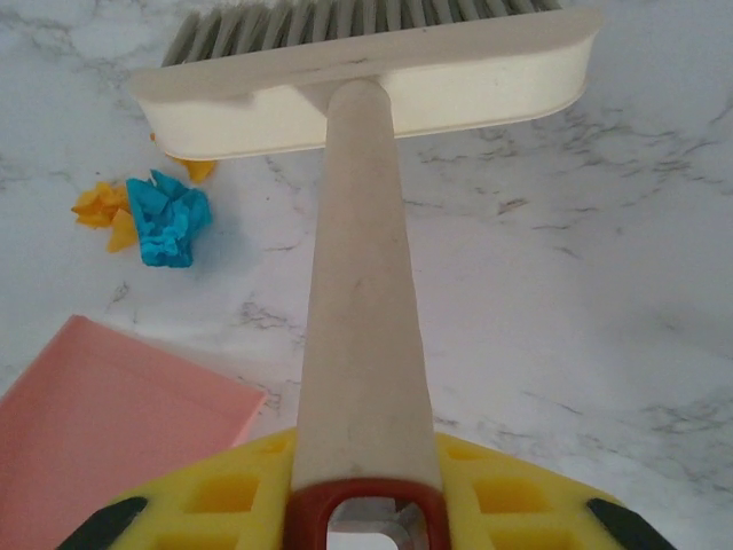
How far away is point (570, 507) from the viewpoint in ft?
0.206

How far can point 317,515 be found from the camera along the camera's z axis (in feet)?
0.212

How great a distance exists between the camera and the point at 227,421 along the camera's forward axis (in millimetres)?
234

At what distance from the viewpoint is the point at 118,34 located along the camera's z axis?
30.1 cm

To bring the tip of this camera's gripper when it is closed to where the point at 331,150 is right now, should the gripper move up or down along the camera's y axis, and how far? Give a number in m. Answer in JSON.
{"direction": "up", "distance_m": 0.070}

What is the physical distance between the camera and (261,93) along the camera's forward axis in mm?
142

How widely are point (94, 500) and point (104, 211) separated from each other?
6.30 inches

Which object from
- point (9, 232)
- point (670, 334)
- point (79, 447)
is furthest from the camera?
point (9, 232)

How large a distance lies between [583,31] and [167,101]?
132 mm

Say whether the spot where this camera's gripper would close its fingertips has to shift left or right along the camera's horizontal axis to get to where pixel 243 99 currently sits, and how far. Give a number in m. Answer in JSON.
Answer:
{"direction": "left", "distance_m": 0.040}

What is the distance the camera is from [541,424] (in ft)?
0.648

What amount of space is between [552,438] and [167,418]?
19.5 cm

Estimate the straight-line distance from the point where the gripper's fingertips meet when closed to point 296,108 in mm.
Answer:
108

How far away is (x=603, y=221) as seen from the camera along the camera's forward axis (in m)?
0.205

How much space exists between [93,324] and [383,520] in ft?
0.854

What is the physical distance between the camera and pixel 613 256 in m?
0.201

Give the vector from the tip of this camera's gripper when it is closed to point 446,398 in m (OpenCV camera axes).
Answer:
(0.037, 0.019, 0.116)

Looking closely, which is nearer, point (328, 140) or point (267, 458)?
point (267, 458)

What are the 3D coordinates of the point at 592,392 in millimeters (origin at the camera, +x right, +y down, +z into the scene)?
(98, 49, 194)

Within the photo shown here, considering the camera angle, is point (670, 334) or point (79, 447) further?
point (79, 447)

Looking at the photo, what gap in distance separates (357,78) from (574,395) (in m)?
0.158

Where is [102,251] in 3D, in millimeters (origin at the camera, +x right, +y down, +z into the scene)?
(-162, -17, 275)

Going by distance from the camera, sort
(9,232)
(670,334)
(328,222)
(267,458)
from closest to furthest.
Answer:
(267,458)
(328,222)
(670,334)
(9,232)

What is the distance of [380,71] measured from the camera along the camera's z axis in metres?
0.136

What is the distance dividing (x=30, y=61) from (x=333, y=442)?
1.268ft

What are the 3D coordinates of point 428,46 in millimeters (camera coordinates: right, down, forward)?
(19, -71, 138)

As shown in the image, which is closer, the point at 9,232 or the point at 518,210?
the point at 518,210
